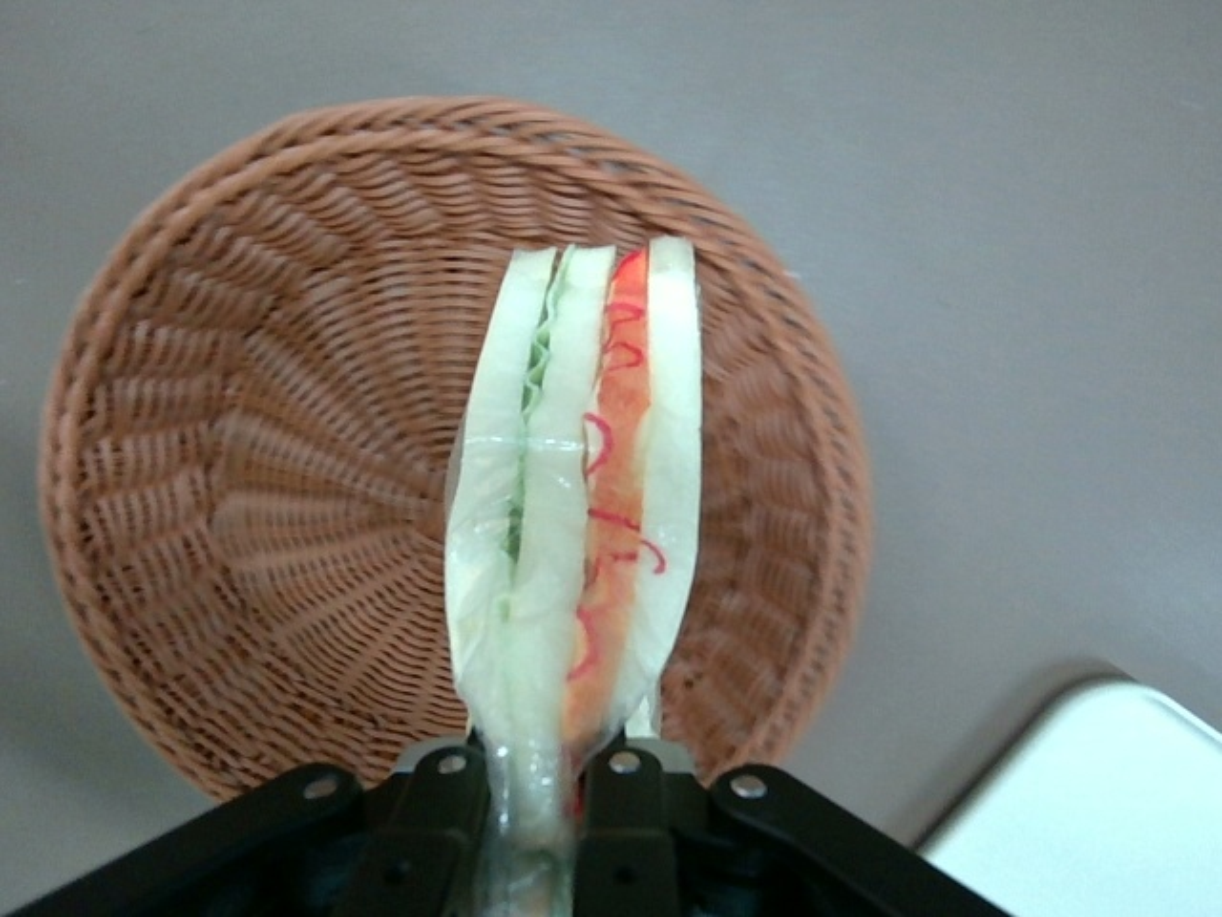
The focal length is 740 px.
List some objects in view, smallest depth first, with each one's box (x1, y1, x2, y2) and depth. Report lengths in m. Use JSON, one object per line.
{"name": "brown wicker basket", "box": [40, 97, 871, 797], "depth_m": 0.294}
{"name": "white rectangular object", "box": [922, 682, 1222, 917], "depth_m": 0.343}

